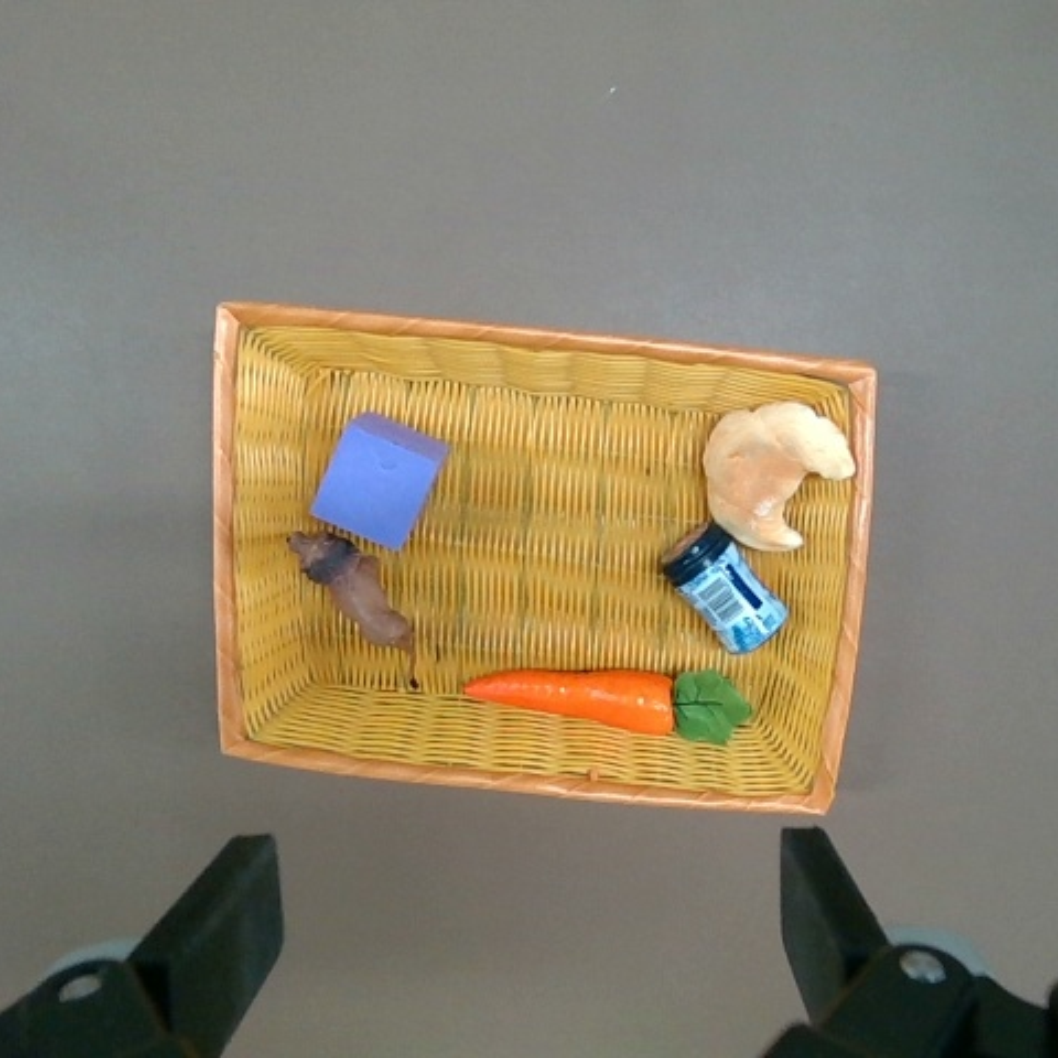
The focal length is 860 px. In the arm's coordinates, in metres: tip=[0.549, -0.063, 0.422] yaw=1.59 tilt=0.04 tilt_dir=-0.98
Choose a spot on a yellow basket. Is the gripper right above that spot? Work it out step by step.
Yellow basket: at (571, 483)
Going straight down, the gripper lands at: (589, 535)
Error right in the image ≈ -0.011 m
Error up in the image ≈ 0.035 m
Image right, in the arm's axes = (cos(yaw), sin(yaw)) = (cos(1.59), sin(1.59)) = (-0.019, 1.000)
Image up, in the arm's axes = (-sin(yaw), cos(yaw)) = (-1.000, -0.019)
Move = error right × image right + error up × image up = -0.011 × (-0.019, 1.000) + 0.035 × (-1.000, -0.019) = (-0.035, -0.012) m
Target = tip + move = (0.549, -0.063) + (-0.035, -0.012) = (0.514, -0.075) m
Length of the move = √((-0.035)² + (-0.012)²) = 0.037 m
Lined up (within 0.02 m)? 0.037 ≥ 0.02, so no
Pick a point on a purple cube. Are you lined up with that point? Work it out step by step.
Purple cube: at (386, 463)
Going straight down, the gripper lands at: (589, 535)
Error right in the image ≈ -0.119 m
Error up in the image ≈ 0.053 m
Image right, in the arm's axes = (cos(yaw), sin(yaw)) = (cos(1.59), sin(1.59)) = (-0.019, 1.000)
Image up, in the arm's axes = (-sin(yaw), cos(yaw)) = (-1.000, -0.019)
Move = error right × image right + error up × image up = -0.119 × (-0.019, 1.000) + 0.053 × (-1.000, -0.019) = (-0.051, -0.120) m
Target = tip + move = (0.549, -0.063) + (-0.051, -0.120) = (0.498, -0.183) m
Length of the move = √((-0.051)² + (-0.120)²) = 0.130 m
Lined up (within 0.02 m)? 0.130 ≥ 0.02, so no
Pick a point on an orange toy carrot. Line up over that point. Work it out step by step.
Orange toy carrot: at (631, 699)
Going straight down, the gripper lands at: (589, 535)
Error right in the image ≈ 0.026 m
Error up in the image ≈ -0.106 m
Image right, in the arm's axes = (cos(yaw), sin(yaw)) = (cos(1.59), sin(1.59)) = (-0.019, 1.000)
Image up, in the arm's axes = (-sin(yaw), cos(yaw)) = (-1.000, -0.019)
Move = error right × image right + error up × image up = 0.026 × (-0.019, 1.000) + (-0.106) × (-1.000, -0.019) = (0.106, 0.028) m
Target = tip + move = (0.549, -0.063) + (0.106, 0.028) = (0.655, -0.035) m
Length of the move = √(0.106² + 0.028²) = 0.110 m
Lined up before the move (within 0.02 m)? 0.110 ≥ 0.02, so no
